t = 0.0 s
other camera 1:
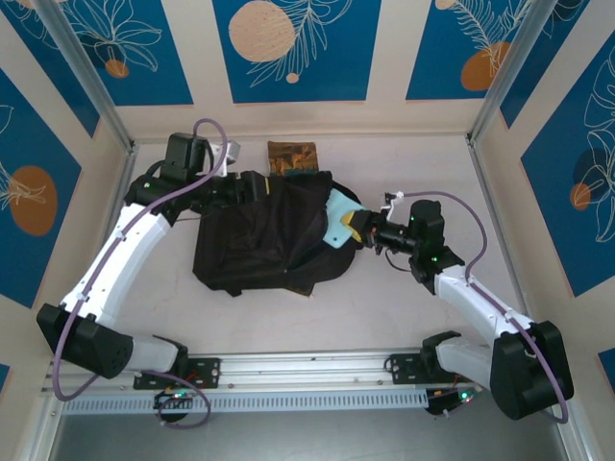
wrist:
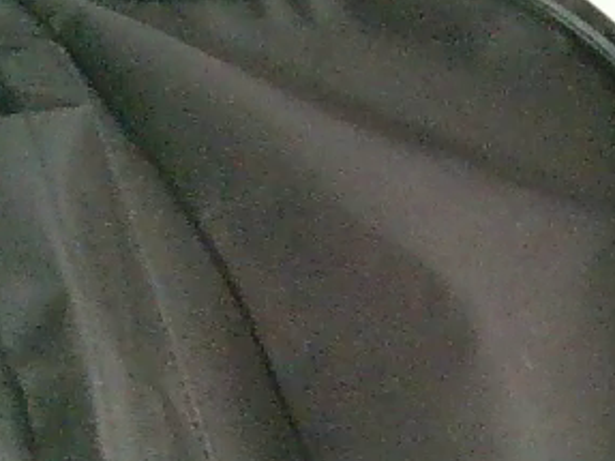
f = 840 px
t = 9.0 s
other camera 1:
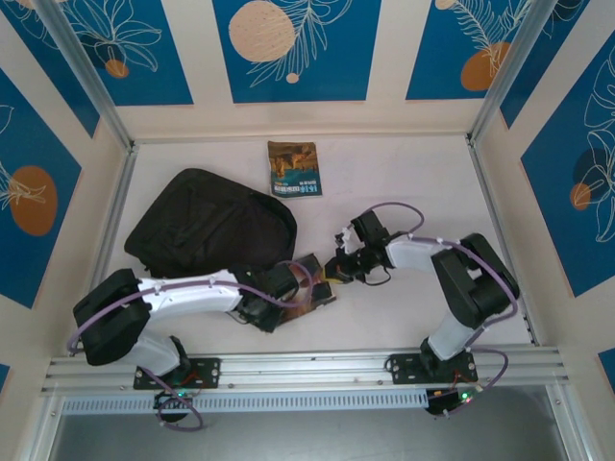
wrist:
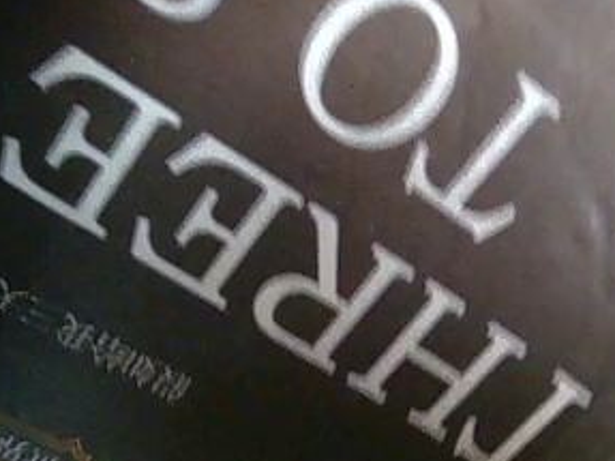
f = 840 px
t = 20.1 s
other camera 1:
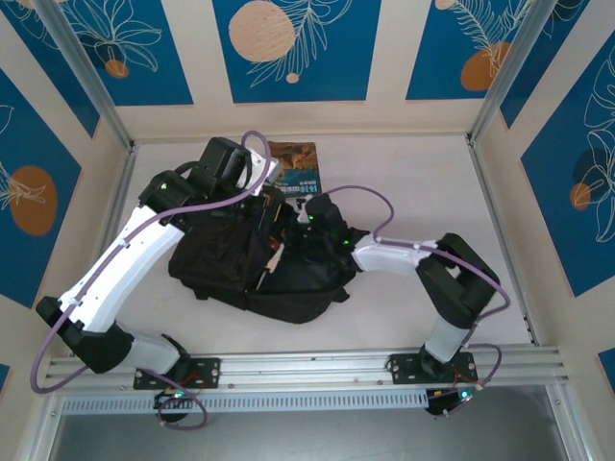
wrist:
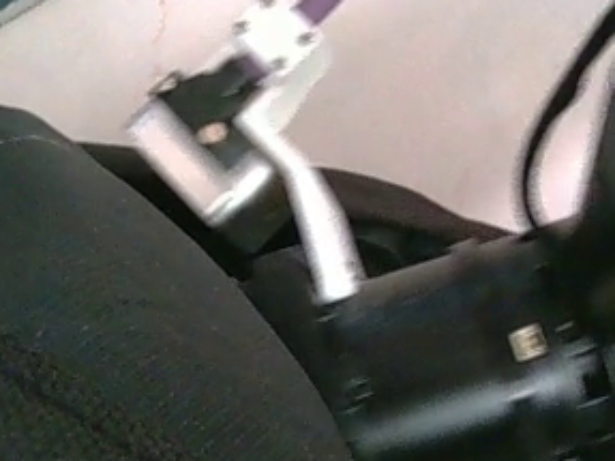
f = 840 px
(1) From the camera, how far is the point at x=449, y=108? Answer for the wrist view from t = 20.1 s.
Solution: About 46 cm.
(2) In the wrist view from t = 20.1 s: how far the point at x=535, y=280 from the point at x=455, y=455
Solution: Close to 4 cm.
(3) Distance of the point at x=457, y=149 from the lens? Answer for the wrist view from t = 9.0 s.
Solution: Maybe 7 cm.
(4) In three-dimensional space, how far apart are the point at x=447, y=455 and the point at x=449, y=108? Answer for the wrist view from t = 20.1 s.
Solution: About 30 cm.
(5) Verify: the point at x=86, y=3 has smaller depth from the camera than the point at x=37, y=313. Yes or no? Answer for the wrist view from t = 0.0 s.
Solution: no
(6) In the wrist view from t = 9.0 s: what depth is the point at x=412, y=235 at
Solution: It's 8 cm away.
